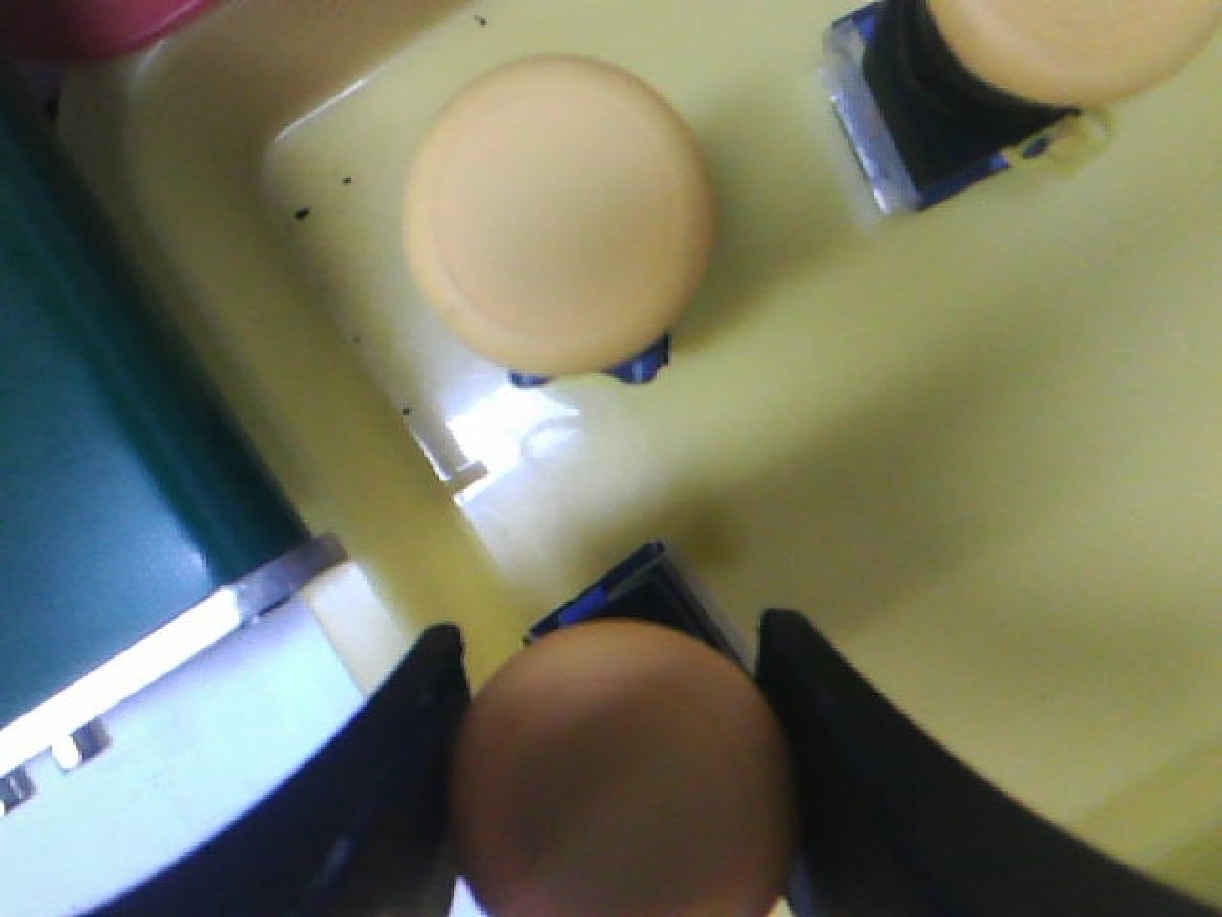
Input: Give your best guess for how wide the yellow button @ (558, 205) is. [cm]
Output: Approx. 3.8 cm
